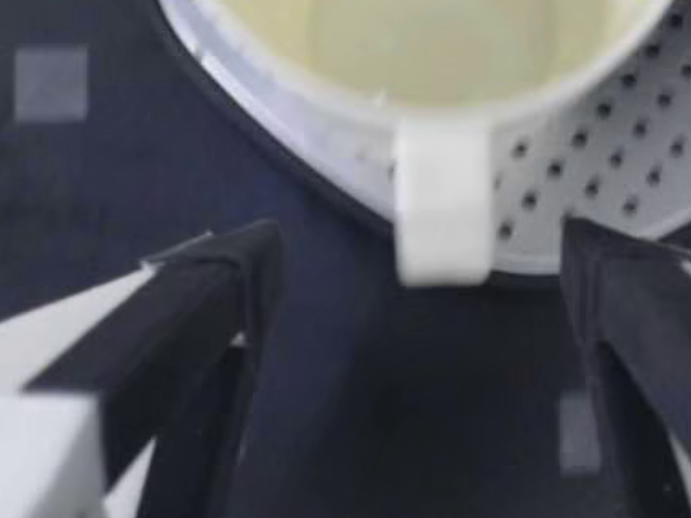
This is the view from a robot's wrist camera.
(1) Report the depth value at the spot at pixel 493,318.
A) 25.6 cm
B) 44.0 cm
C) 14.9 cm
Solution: A
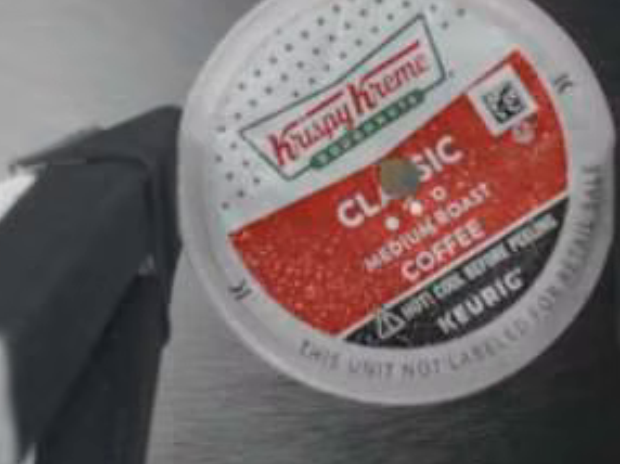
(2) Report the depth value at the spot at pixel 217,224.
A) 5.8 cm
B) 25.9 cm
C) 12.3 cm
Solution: C
